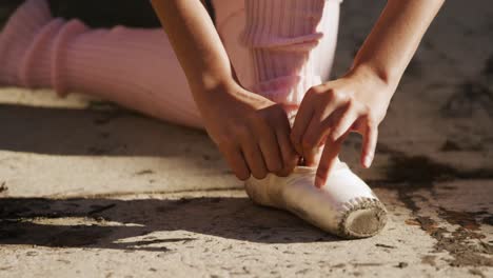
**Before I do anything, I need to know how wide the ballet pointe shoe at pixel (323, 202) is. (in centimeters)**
approximately 8.3 cm

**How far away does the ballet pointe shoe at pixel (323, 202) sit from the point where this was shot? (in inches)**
approximately 67.5 in

